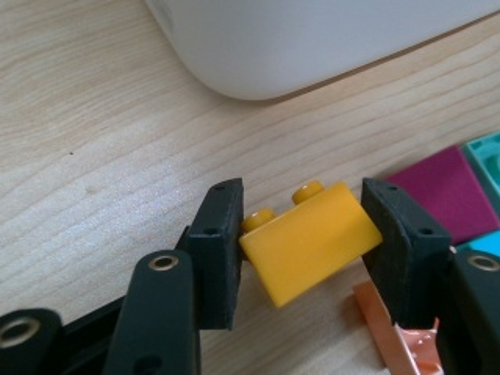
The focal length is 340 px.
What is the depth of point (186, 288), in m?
0.063
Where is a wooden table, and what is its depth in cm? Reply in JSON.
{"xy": [55, 117], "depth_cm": 13.8}
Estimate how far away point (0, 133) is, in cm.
13.3
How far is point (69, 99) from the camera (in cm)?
14.2
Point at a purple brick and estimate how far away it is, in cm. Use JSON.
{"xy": [449, 191], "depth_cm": 11.6}
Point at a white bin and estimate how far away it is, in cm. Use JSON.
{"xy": [313, 39], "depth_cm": 11.7}
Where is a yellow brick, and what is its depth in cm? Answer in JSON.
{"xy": [310, 239], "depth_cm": 8.6}
